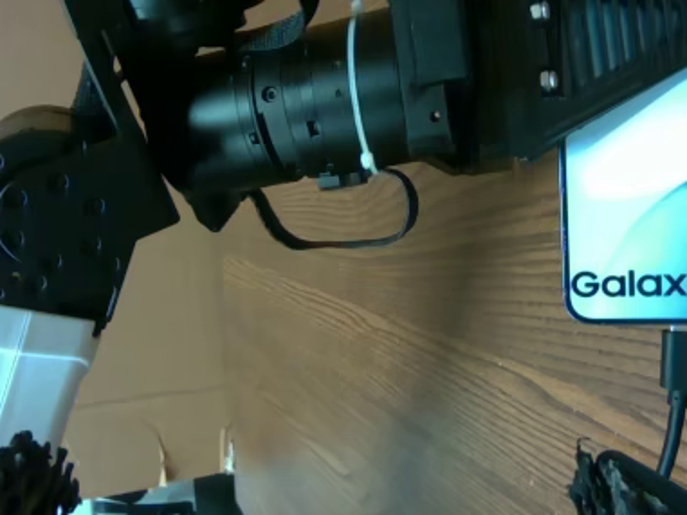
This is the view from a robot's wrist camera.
Roughly how far is the surface at [393, 472] from the surface at [356, 83] in the actual scene? Give it in centimetres. Round it.
34

I'd like the distance from the camera to the surface at [92, 184]. Give it in centimetres. Round it.
20

the camera and the surface at [226, 263] less than 190 cm apart?
yep

I'd like to know which is nearer the camera: the surface at [356, 83] or the surface at [393, 472].
surface at [356, 83]

Estimate the camera's range to the surface at [543, 379]. Give it in centimetres. Round it.
30

Taking depth into account, what's the distance between the surface at [74, 164] and the surface at [226, 263]? Give it in centimetres. Round it.
70

how about the surface at [74, 164], is it farther than 35 cm from the camera
nope

